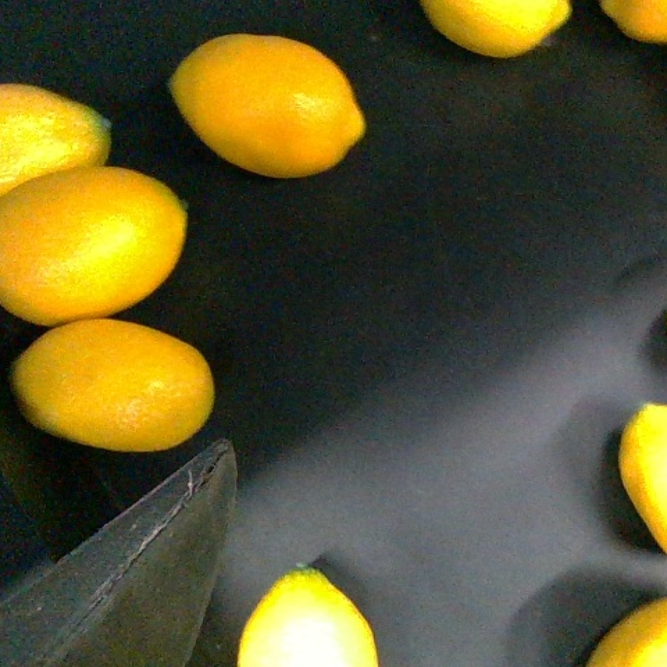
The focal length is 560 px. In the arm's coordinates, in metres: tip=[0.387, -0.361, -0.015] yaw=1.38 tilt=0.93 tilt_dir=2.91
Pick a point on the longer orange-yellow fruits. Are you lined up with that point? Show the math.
Longer orange-yellow fruits: pixel (82, 246)
Going straight down, the gripper lands at: (411, 534)
Gap right in the image ≈ -0.137 m
Gap up in the image ≈ 0.101 m
Image right, in the arm's axes = (cos(yaw), sin(yaw)) = (cos(1.38), sin(1.38)) = (0.190, 0.982)
Image up, in the arm's axes = (-sin(yaw), cos(yaw)) = (-0.982, 0.190)
Move = gap right × image right + gap up × image up = -0.137 × (0.190, 0.982) + 0.101 × (-0.982, 0.190) = (-0.125, -0.115) m
Goal = tip + move = (0.387, -0.361) + (-0.125, -0.115) = (0.262, -0.476) m
Length of the move = √((-0.125)² + (-0.115)²) = 0.170 m
Lined up (within 0.02 m)? 0.170 ≥ 0.02, so no
